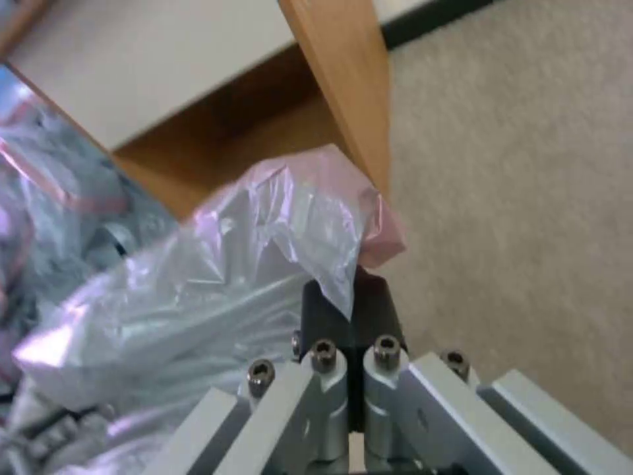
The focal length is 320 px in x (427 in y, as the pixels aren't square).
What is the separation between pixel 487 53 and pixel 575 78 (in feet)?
0.478

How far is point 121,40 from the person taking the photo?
37.7 cm

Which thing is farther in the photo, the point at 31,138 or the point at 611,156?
the point at 31,138

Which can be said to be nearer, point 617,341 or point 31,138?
point 617,341

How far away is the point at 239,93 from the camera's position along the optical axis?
2.619ft

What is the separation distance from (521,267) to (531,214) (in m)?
0.062

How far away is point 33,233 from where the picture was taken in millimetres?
763

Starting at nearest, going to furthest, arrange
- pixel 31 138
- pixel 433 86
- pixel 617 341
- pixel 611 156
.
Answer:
pixel 617 341
pixel 611 156
pixel 433 86
pixel 31 138

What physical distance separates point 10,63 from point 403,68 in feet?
2.110

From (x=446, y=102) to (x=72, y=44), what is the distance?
57.1cm

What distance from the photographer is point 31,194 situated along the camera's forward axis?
0.750 meters

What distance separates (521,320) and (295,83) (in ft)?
1.814

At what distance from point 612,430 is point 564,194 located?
8.76 inches

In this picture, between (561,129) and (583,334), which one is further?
(561,129)

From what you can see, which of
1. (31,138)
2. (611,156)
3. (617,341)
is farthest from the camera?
(31,138)

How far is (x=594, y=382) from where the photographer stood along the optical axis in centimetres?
34.8

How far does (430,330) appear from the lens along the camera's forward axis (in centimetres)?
45.7

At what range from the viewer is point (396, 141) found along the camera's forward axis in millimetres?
616

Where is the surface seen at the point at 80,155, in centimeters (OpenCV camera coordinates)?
(-61.0, -15.8, 81.1)

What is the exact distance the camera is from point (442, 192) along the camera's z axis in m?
0.525

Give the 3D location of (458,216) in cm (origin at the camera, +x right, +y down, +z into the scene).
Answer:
(21.7, -2.5, 49.7)

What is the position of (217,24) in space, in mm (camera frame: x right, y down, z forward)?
(-113, -179, 356)

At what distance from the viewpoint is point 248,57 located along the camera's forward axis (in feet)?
1.253
